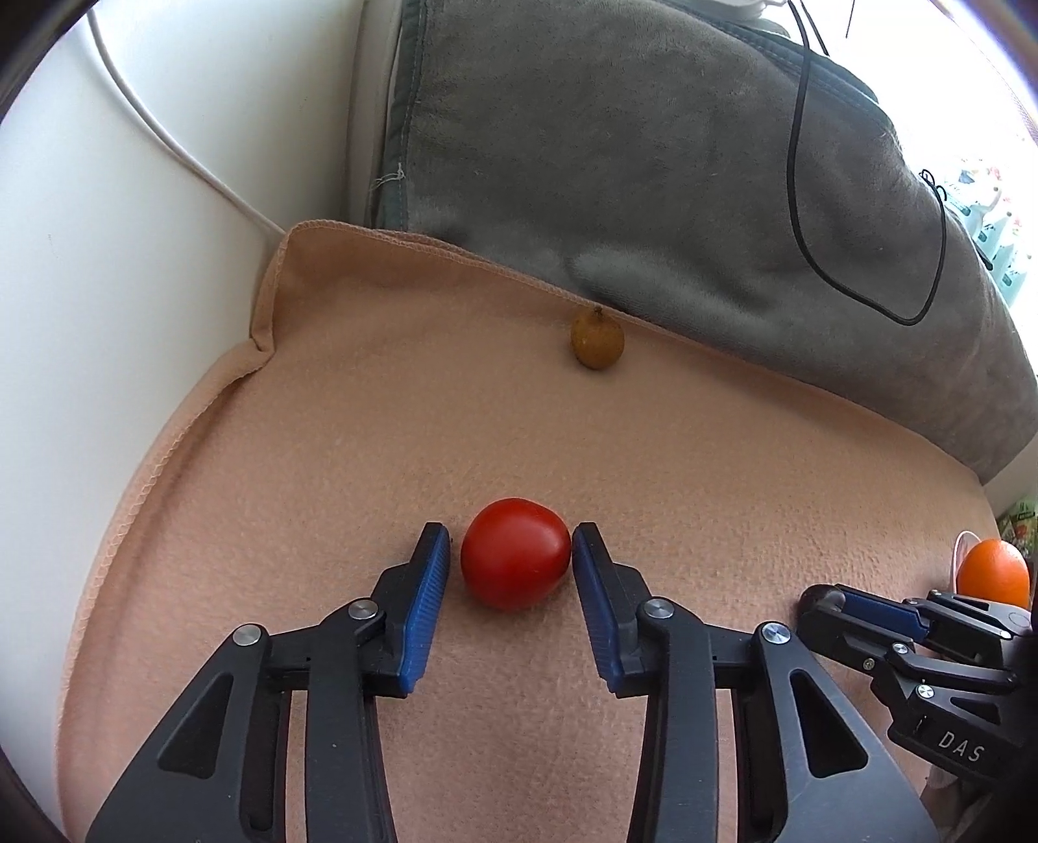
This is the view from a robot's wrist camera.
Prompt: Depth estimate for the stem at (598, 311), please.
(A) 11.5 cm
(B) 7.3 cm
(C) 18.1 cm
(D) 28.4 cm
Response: C

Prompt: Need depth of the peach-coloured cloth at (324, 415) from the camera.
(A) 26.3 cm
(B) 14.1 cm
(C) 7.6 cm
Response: B

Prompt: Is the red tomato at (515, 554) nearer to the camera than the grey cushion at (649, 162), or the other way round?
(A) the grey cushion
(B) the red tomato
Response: B

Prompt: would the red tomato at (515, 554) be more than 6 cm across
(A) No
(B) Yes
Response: A

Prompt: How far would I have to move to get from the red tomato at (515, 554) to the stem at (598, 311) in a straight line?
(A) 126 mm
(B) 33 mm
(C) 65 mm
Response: A

